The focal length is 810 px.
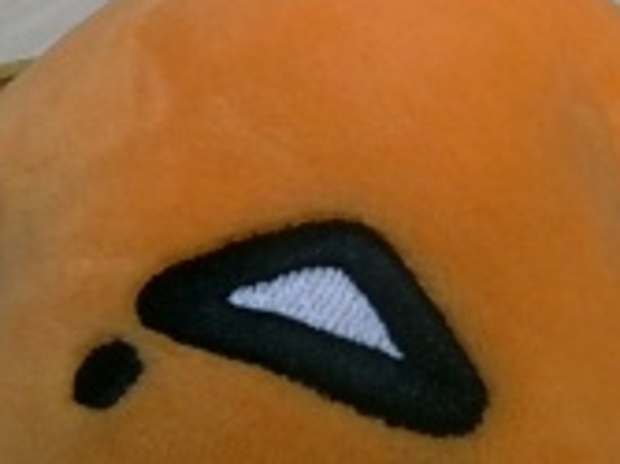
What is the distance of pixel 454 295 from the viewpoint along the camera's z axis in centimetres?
7.8

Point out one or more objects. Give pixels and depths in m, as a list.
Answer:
- toy (373, 321): 0.077 m

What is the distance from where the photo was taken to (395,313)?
77 millimetres

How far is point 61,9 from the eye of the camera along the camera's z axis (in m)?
0.23

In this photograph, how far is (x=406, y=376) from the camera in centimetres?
7.6

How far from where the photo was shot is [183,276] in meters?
0.08
